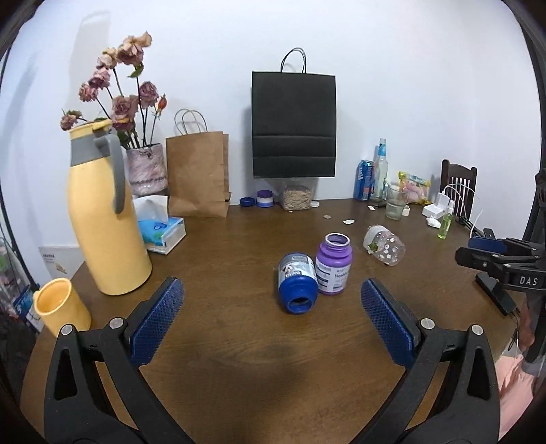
Would you say pixel (397,64) sits under 1400 millimeters away from the camera? Format: JSON
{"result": true}
Would you say pixel (278,377) sits under 300 millimeters away from the camera? Format: JSON
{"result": true}
Would you say pixel (302,283) sits under 120 millimeters away from the camera? Format: JSON
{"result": false}
Would you say pixel (419,202) sits under 500 millimeters away from the camera? Format: JSON
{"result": false}
Would you say pixel (319,290) sits under 240 millimeters away from the camera? Format: JSON
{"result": false}
